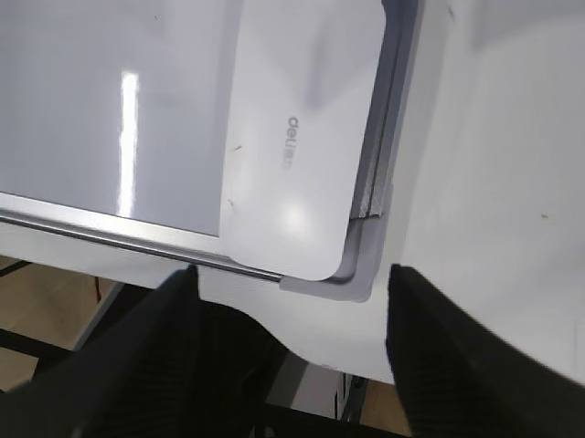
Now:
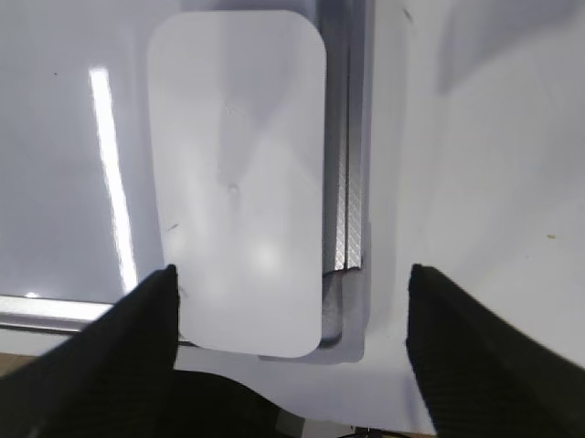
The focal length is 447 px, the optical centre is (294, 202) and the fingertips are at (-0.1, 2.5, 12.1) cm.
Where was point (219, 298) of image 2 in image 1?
[260, 222]
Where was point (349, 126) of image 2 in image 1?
[389, 101]
